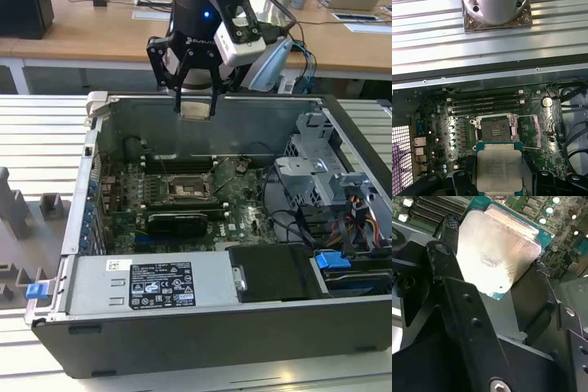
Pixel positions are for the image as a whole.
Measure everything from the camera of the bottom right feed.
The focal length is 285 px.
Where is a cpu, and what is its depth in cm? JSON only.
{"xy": [498, 243], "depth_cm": 14.1}
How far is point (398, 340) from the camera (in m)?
0.411
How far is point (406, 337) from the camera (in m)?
0.099
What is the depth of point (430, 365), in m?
0.068
